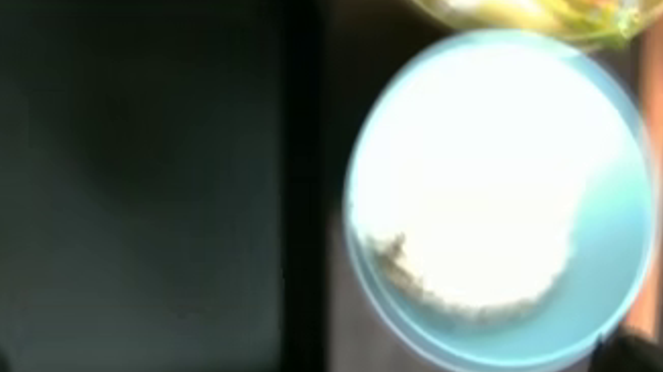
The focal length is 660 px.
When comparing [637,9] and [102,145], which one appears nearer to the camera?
[102,145]

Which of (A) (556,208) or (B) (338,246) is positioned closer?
(B) (338,246)

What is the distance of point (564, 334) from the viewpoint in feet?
0.87

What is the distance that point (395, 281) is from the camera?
267 mm

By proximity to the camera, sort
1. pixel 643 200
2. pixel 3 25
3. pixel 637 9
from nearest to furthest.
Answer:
pixel 3 25 → pixel 643 200 → pixel 637 9

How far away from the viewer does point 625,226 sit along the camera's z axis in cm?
27.9

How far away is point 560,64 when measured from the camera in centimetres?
25.4

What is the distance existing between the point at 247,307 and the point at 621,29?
0.649ft

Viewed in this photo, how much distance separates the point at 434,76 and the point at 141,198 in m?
0.12

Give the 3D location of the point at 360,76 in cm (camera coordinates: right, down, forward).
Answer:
(1.2, -4.7, 27.8)

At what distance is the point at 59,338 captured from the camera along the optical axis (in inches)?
9.72

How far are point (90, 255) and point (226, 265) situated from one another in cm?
5.2

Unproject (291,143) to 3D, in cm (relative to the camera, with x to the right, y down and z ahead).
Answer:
(-1.6, -1.7, 26.3)

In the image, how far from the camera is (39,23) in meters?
0.25

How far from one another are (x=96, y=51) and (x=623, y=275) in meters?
0.23

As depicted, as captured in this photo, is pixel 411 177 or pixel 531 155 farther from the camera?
pixel 531 155

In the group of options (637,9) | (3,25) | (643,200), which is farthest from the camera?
(637,9)

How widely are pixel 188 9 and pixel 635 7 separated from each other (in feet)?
0.64

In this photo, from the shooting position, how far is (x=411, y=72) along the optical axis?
23.4 cm

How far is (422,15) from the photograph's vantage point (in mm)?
285

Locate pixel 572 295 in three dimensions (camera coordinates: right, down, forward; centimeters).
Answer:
(9.8, 4.5, 28.0)

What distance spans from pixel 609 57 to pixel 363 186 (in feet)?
0.49

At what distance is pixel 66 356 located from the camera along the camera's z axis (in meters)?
0.25
